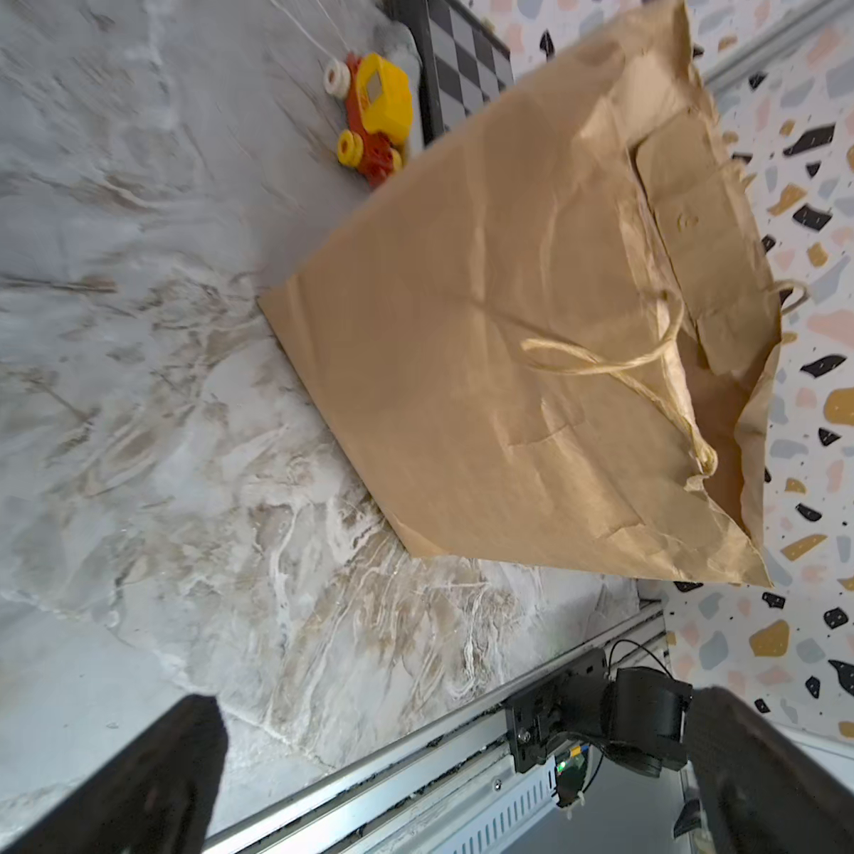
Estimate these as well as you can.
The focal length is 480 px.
Against the yellow-and-red toy car as a reference, what is the depth of the bag seen at 525,327 relative to the camera? Answer farther or closer.
=> Closer
As the frame is displayed, does the bag seen at 525,327 sit down or up from the yellow-and-red toy car?
=> Down
Can you tell me if the bag seen at 525,327 is narrow enough for a gripper that opens to 30 inches? (Y/N)
=> Y
The bag seen at 525,327 is the destination. Which way should the yellow-and-red toy car be pushed: left or right?
=> Right
